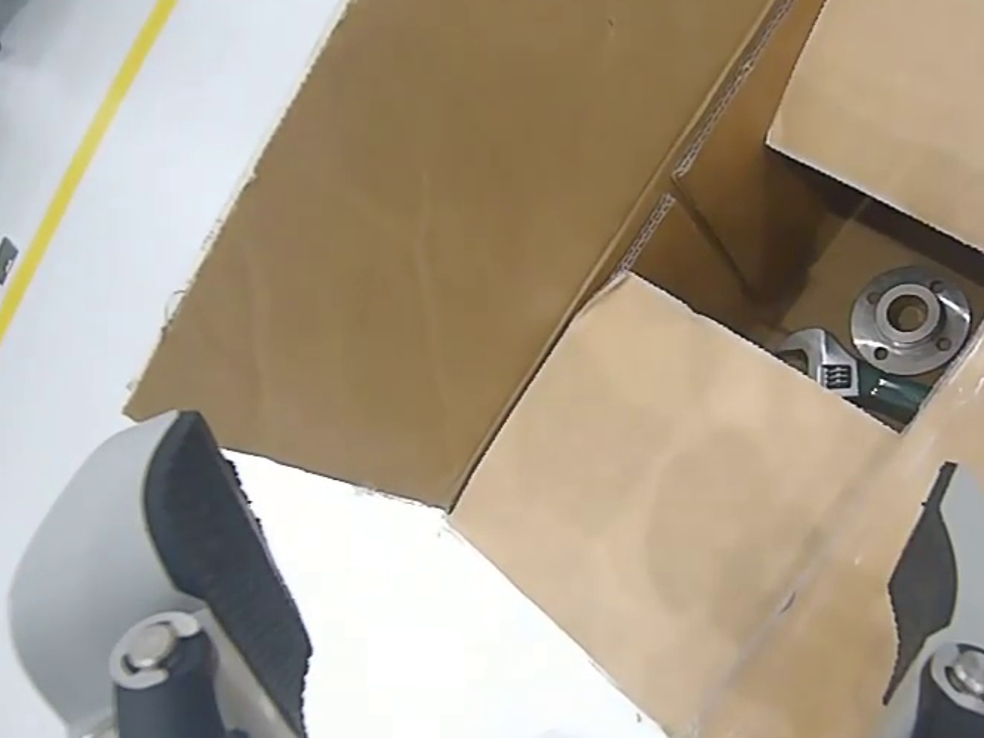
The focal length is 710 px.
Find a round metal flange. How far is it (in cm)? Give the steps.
Location: (912, 317)
Edges: (911, 267), (911, 375)
Size in pixels = 375 − 267 = 108 px
True size ≈ 5.3 cm
Distance = focal length × true size ÷ size in pixels = 710 × 5.3 ÷ 108 = 34.8 cm
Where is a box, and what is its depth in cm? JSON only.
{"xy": [556, 68], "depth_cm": 22.9}
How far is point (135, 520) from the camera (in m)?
0.086
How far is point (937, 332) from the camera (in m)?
0.338
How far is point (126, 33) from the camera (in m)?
1.854
